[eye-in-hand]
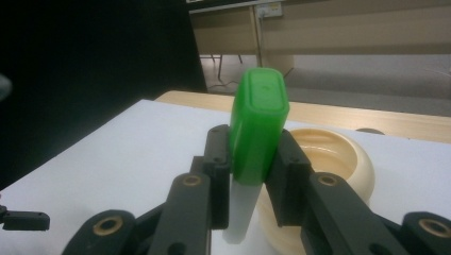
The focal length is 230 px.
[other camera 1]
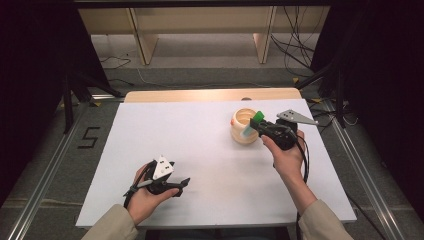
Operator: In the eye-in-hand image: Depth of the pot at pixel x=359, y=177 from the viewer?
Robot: 173 mm
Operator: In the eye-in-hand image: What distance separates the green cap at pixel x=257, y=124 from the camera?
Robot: 75 mm
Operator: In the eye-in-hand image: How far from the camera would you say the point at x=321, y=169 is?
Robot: 247 mm
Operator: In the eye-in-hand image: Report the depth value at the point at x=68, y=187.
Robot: 390 mm
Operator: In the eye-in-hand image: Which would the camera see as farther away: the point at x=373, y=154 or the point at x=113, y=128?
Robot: The point at x=113, y=128
